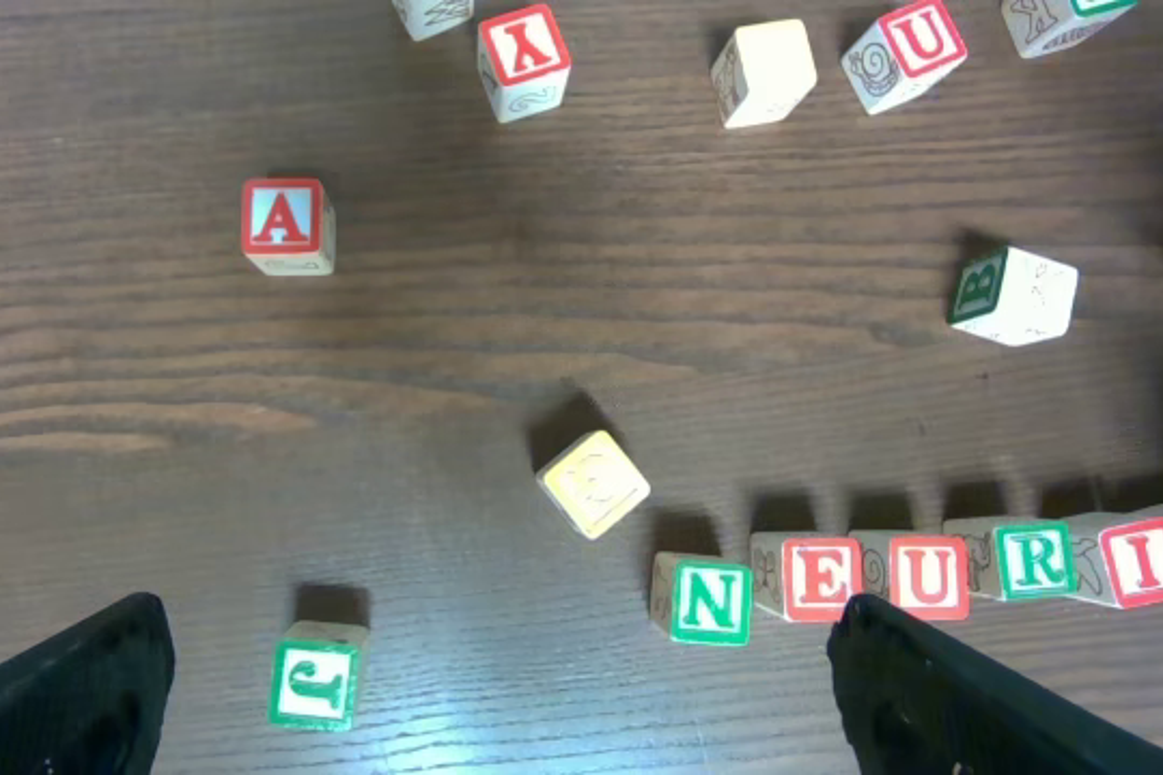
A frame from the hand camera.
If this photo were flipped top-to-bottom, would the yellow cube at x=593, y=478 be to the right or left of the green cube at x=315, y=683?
right
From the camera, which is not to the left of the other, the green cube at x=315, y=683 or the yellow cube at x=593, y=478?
the yellow cube
